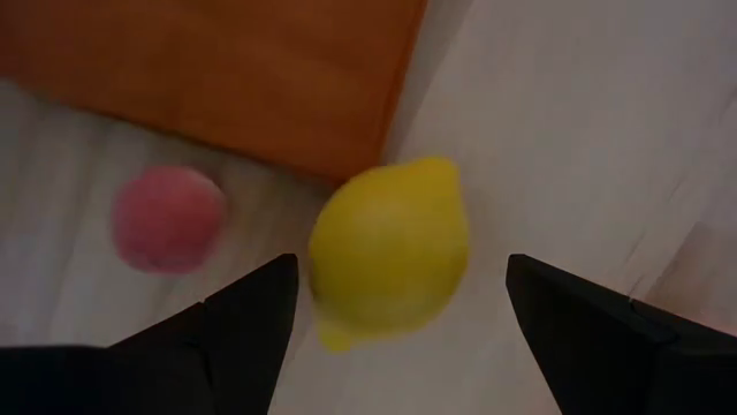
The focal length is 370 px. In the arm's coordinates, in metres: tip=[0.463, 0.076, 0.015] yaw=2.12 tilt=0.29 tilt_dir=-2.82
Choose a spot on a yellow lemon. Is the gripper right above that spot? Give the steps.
Yellow lemon: at (389, 250)
Going straight down, the gripper lands at: (405, 276)
Gap right in the image ≈ -0.007 m
Gap up in the image ≈ 0.011 m
Image right, in the arm's axes = (cos(yaw), sin(yaw)) = (cos(2.12), sin(2.12)) = (-0.522, 0.853)
Image up, in the arm's axes = (-sin(yaw), cos(yaw)) = (-0.853, -0.522)
Move = gap right × image right + gap up × image up = -0.007 × (-0.522, 0.853) + 0.011 × (-0.853, -0.522) = (-0.006, -0.012) m
Target = tip + move = (0.463, 0.076) + (-0.006, -0.012) = (0.457, 0.064) m
Distance to move = √((-0.006)² + (-0.012)²) = 0.013 m
Lined up (within 0.02 m)? 0.013 < 0.02, so yes
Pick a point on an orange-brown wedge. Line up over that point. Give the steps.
Orange-brown wedge: at (230, 69)
Going straight down, the gripper lands at: (405, 276)
Gap right in the image ≈ -0.049 m
Gap up in the image ≈ 0.059 m
Image right, in the arm's axes = (cos(yaw), sin(yaw)) = (cos(2.12), sin(2.12)) = (-0.522, 0.853)
Image up, in the arm's axes = (-sin(yaw), cos(yaw)) = (-0.853, -0.522)
Move = gap right × image right + gap up × image up = -0.049 × (-0.522, 0.853) + 0.059 × (-0.853, -0.522) = (-0.025, -0.073) m
Target = tip + move = (0.463, 0.076) + (-0.025, -0.073) = (0.438, 0.003) m
Distance to move = √((-0.025)² + (-0.073)²) = 0.077 m
Lined up before moving (within 0.02 m)? 0.077 ≥ 0.02, so no
